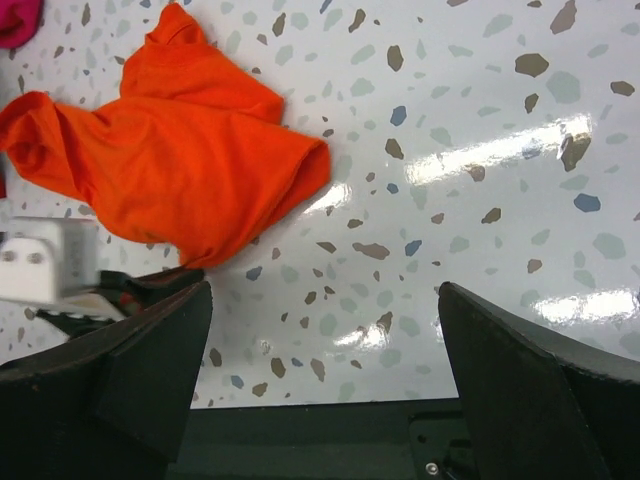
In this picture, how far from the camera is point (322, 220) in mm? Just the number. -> 336
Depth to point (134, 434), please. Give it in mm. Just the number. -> 90
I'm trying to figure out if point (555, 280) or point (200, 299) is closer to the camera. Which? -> point (200, 299)
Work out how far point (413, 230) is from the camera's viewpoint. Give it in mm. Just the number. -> 306
